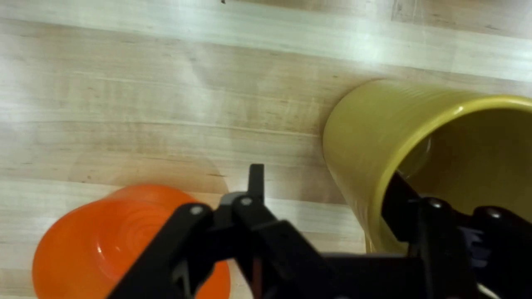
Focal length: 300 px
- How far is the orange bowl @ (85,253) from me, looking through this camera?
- ~0.214 metres
